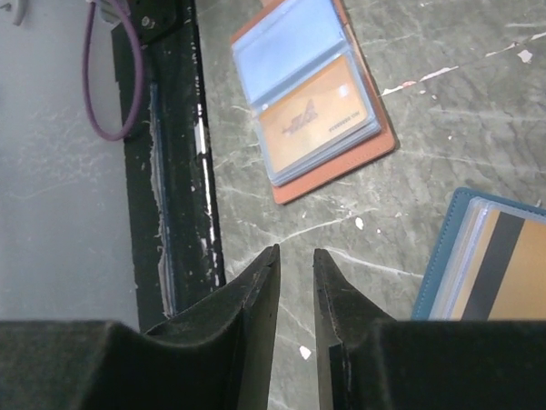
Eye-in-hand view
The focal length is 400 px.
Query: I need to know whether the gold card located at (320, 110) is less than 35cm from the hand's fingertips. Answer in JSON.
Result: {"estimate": true}
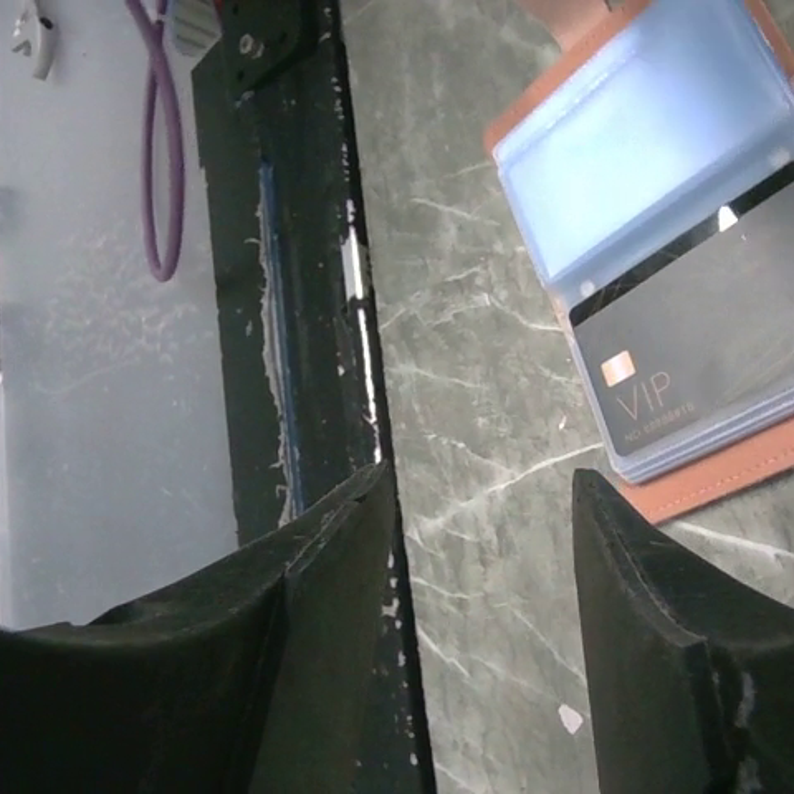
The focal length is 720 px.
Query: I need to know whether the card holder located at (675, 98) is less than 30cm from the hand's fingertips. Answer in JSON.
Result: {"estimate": true}
